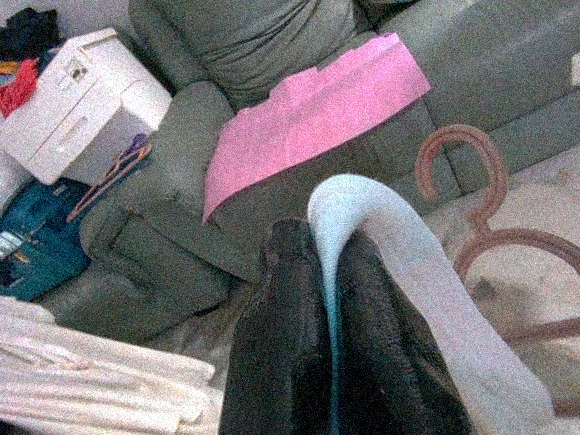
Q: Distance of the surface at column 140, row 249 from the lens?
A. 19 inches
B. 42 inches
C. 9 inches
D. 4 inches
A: B. 42 inches
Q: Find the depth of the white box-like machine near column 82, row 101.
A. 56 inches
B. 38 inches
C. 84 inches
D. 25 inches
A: B. 38 inches
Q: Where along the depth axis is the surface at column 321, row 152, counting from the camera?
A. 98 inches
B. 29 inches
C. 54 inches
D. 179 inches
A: B. 29 inches
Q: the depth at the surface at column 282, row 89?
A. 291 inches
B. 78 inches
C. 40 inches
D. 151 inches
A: C. 40 inches
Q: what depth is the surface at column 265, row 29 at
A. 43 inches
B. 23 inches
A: A. 43 inches
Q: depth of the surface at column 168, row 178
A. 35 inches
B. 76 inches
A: A. 35 inches
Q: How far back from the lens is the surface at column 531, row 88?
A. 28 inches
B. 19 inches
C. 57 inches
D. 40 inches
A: A. 28 inches
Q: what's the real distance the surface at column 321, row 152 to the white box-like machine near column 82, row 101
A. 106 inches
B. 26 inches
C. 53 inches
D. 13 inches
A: B. 26 inches
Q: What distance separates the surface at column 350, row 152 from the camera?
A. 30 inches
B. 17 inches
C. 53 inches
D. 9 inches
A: A. 30 inches
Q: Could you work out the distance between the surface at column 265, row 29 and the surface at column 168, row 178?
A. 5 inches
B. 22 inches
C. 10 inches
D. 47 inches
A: B. 22 inches
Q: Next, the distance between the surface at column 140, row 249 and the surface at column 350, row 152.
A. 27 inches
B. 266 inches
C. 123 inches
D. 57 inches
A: A. 27 inches
